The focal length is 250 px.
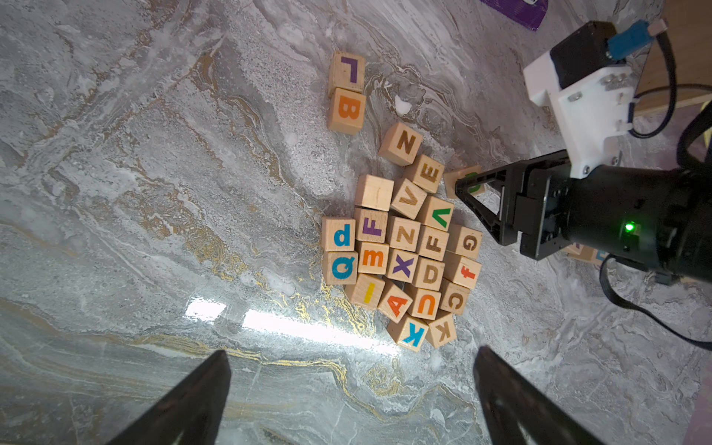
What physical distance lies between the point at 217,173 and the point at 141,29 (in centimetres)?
12.5

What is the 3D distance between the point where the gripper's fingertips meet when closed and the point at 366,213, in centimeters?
16.0

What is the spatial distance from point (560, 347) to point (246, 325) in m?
0.434

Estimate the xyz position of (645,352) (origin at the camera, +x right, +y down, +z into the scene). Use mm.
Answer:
(489, 209, 417)

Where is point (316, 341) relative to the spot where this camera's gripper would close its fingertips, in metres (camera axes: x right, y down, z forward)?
(-0.040, 0.074, 0.176)

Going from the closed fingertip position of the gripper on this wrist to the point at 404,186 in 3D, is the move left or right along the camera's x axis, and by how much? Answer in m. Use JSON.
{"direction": "right", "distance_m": 0.052}

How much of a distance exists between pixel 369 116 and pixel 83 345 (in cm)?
33.0

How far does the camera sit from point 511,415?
0.247 ft

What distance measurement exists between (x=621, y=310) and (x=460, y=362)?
0.297m

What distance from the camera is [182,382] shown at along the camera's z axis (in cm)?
7.6

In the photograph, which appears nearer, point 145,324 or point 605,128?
point 605,128

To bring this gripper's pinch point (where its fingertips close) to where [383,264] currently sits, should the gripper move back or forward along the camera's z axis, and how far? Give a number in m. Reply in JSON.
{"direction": "forward", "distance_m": 0.156}

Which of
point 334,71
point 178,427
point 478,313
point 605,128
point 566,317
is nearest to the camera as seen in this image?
point 178,427

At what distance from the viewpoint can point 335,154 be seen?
261 mm

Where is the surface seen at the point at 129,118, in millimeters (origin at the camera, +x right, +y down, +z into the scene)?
(-191, -81, 214)

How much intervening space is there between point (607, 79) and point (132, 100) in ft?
1.173

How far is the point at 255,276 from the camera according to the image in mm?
250

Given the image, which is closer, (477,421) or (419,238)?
(419,238)

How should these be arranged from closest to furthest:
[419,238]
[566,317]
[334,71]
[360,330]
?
[334,71] < [419,238] < [360,330] < [566,317]

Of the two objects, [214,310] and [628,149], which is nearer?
[214,310]

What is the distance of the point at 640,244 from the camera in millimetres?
148

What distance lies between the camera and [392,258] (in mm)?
255

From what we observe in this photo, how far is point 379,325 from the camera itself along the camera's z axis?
288 millimetres

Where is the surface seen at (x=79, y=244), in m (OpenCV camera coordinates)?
(-0.232, 0.020, 0.212)

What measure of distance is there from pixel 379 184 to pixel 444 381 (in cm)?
25.3

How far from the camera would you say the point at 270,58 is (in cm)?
23.8

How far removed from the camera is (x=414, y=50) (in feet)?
0.901
